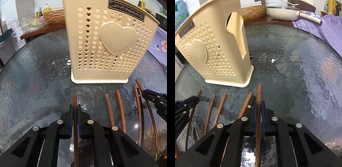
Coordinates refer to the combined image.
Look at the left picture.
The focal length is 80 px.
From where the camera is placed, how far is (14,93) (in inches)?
5.27

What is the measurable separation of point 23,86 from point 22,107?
0.179 ft

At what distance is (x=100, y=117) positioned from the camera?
0.123 m

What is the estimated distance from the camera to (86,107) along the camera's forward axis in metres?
0.133

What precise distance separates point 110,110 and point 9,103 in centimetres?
21.6

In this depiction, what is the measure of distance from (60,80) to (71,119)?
4.00 inches

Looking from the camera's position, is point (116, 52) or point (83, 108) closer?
point (116, 52)

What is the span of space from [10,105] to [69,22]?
0.195m

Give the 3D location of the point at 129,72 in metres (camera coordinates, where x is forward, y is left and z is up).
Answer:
(0.143, -0.096, 0.022)

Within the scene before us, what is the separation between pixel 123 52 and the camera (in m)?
0.101

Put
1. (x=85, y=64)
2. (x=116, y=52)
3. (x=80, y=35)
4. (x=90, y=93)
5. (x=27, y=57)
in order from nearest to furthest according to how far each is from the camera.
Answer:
(x=80, y=35), (x=116, y=52), (x=85, y=64), (x=90, y=93), (x=27, y=57)

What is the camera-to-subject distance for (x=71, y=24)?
6.8 centimetres

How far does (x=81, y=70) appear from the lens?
5.25 inches

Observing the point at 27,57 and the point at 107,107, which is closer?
the point at 107,107

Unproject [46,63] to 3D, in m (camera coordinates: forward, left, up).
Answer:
(0.195, 0.100, 0.055)

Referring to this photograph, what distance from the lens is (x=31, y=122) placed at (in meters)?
0.105

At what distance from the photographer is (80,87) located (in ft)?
0.513
